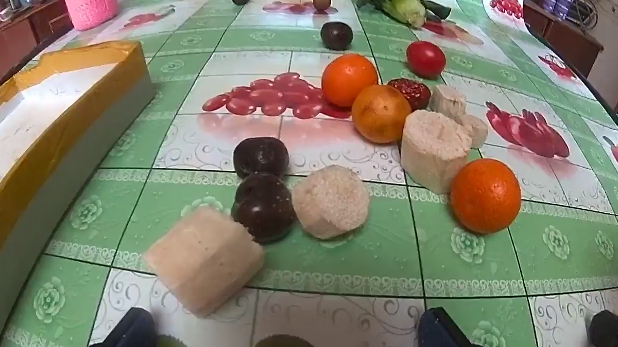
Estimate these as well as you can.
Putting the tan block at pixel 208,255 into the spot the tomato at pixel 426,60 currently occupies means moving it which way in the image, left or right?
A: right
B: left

A

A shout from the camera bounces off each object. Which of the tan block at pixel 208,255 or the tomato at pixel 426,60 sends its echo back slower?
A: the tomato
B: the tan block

A

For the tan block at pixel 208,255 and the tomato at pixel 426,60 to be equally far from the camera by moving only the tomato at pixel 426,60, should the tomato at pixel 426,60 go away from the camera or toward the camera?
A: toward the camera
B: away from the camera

A

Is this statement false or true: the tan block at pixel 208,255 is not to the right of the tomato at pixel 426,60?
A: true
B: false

A

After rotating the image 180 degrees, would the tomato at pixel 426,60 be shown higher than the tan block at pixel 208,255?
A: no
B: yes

A

